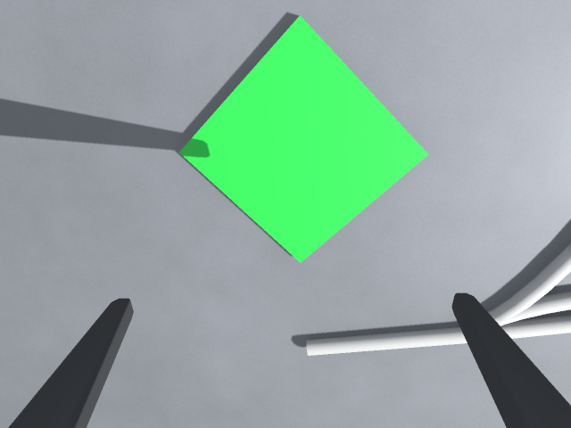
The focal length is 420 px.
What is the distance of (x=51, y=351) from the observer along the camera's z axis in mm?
205

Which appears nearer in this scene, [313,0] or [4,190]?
[313,0]

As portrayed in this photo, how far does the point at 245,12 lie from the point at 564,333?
0.17 meters

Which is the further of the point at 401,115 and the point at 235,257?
the point at 235,257

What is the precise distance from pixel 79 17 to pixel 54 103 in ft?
0.11

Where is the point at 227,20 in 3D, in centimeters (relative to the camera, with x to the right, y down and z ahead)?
(-1.9, -6.5, 14.0)

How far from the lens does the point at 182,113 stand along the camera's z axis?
0.503 ft

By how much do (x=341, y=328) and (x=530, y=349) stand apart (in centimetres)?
8.1

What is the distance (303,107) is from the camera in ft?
0.47

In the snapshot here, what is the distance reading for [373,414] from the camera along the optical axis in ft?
0.66

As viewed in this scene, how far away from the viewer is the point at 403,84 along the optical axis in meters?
0.14

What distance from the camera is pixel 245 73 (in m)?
0.15

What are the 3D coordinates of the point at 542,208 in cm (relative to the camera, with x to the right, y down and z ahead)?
(9.5, -0.2, 15.4)

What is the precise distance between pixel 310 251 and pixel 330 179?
31mm

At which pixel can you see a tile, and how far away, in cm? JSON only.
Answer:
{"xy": [302, 144], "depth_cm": 14.9}

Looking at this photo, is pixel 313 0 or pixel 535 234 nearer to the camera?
pixel 313 0

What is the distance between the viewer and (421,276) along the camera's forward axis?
0.17 metres

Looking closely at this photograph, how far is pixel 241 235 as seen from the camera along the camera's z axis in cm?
17.1
